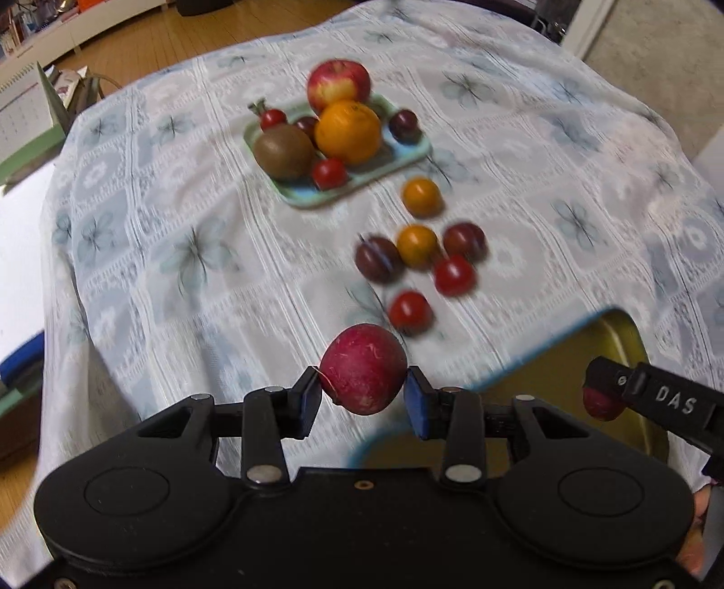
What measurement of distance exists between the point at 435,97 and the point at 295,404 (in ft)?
1.422

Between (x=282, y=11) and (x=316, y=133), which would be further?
(x=282, y=11)

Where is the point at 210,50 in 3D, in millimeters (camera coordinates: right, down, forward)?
(-707, -1112, 1101)

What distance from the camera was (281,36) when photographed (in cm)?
49.5

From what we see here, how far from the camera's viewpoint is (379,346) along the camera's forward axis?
13.5cm

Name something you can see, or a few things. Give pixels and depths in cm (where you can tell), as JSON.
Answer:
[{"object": "calendar", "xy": [23, 109]}, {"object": "red radish", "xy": [363, 375], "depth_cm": 12.9}, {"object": "green tray", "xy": [358, 184], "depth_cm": 32.8}]

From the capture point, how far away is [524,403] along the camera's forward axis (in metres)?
0.088

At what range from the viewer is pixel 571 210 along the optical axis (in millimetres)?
335

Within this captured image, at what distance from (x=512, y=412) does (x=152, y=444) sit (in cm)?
9.6

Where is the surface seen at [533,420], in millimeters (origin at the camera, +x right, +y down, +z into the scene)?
(45, 33, 78)

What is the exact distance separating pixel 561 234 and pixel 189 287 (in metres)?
0.367

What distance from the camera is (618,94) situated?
398 mm

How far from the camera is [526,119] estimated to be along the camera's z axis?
39.9cm

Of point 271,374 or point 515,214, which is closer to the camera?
point 271,374

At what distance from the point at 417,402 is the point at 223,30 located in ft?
6.267

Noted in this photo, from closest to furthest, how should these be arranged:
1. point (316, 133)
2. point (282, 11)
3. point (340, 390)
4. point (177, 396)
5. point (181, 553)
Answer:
1. point (181, 553)
2. point (340, 390)
3. point (177, 396)
4. point (316, 133)
5. point (282, 11)

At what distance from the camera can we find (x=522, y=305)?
0.277m

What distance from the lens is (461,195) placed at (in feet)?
1.073
